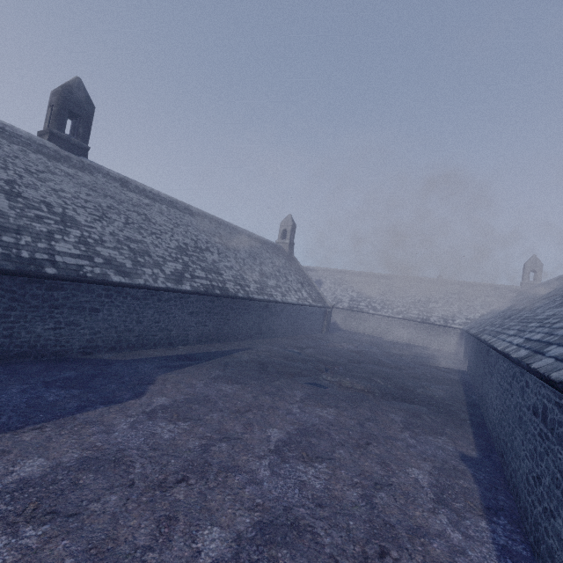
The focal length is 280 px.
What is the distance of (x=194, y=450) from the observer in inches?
228

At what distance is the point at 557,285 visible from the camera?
796 inches

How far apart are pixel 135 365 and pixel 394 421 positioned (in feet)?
30.3

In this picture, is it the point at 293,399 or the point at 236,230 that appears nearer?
the point at 293,399

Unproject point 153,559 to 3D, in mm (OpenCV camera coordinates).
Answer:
(-1576, 3418, 3467)

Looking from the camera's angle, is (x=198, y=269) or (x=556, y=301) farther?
(x=198, y=269)

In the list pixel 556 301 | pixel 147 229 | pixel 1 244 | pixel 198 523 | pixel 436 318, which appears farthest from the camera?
pixel 436 318

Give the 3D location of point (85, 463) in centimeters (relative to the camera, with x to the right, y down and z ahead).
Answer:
(-343, 318, 493)

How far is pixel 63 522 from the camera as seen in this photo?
3750 millimetres

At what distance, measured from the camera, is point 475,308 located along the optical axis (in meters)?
33.8

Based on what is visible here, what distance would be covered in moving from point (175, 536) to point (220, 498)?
0.92m

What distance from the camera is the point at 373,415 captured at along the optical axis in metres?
9.27

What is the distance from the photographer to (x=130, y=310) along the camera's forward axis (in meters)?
11.9

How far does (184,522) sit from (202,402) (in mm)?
4220

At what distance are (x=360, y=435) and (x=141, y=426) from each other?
5.58 metres

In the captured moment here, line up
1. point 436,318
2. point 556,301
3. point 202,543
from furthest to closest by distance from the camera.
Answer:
point 436,318, point 556,301, point 202,543

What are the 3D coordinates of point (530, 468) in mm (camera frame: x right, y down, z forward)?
(4583, 3447, 5191)

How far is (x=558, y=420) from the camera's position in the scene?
428 centimetres

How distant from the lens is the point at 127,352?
11.9 metres

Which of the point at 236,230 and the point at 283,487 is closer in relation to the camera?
the point at 283,487

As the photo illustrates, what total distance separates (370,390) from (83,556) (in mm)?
10825

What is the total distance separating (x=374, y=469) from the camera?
618cm

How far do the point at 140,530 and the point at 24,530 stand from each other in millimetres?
1390
